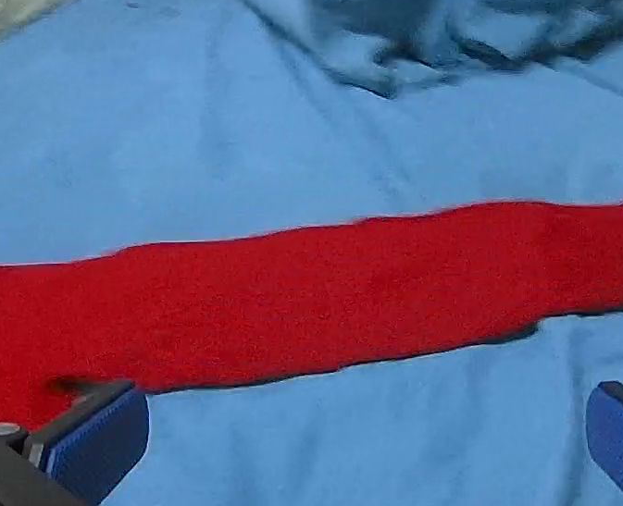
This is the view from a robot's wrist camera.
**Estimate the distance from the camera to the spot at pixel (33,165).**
The camera is 79.2 centimeters from the spot at pixel (33,165).

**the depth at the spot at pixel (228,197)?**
Around 59.3 centimeters.

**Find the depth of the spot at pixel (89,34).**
Close to 103.1 centimeters.

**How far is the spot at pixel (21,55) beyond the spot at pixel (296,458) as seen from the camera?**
My estimate is 72.1 centimeters.

